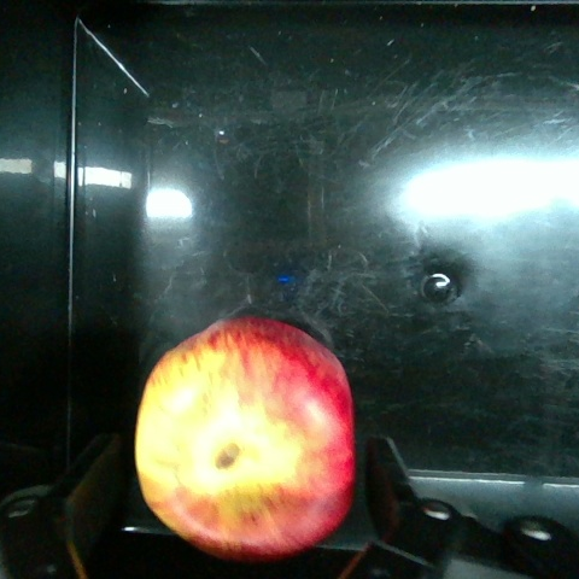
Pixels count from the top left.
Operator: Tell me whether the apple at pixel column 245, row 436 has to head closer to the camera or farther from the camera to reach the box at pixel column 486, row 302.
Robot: Farther
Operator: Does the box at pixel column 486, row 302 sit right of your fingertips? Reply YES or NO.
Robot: YES
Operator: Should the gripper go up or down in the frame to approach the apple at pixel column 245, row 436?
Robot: Up
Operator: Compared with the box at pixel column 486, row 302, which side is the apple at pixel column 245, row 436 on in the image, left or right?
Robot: Left
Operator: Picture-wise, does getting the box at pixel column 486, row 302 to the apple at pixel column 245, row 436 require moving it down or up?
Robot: Down
